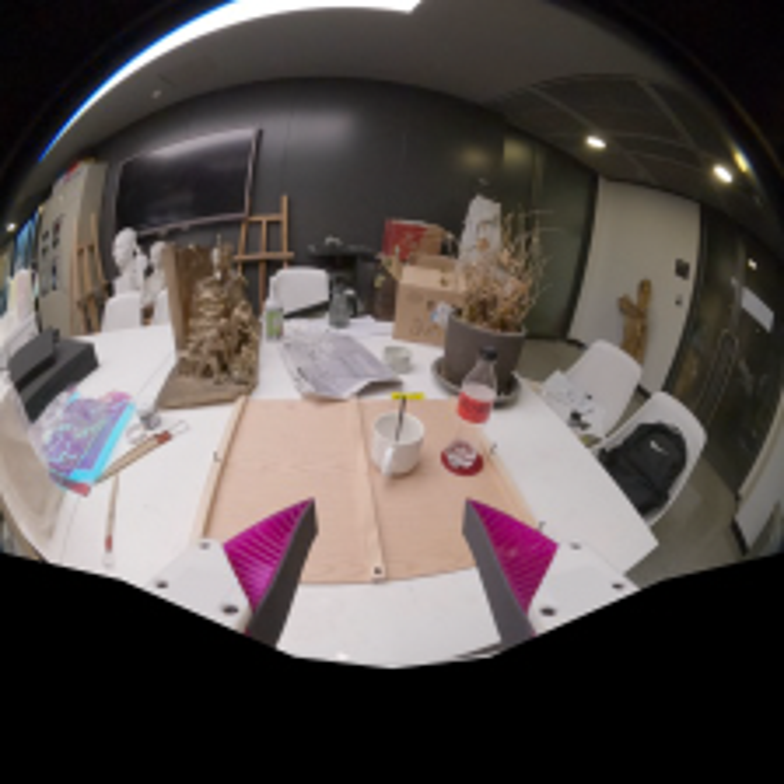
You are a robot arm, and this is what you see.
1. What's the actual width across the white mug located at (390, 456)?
8 centimeters
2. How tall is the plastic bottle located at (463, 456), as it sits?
21 centimeters
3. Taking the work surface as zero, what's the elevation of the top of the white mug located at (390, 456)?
9 centimeters
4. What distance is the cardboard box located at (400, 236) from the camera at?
210 centimeters
